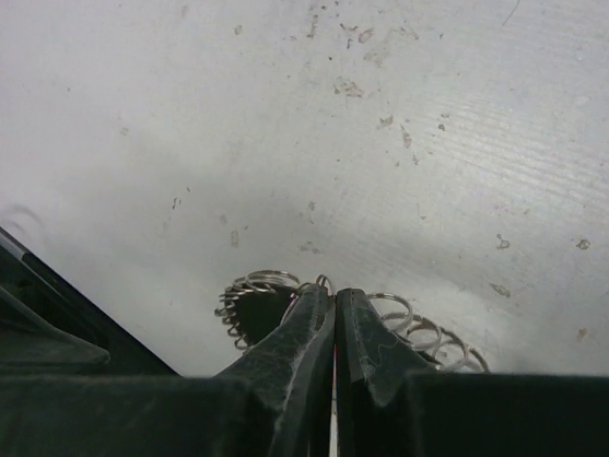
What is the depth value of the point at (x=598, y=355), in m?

0.209m

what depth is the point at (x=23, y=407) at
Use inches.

1.3in

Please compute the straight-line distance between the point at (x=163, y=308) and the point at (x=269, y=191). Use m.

0.124m

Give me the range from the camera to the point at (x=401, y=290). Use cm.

26.1cm

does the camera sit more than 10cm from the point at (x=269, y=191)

Yes

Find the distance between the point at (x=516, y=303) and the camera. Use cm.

22.9cm

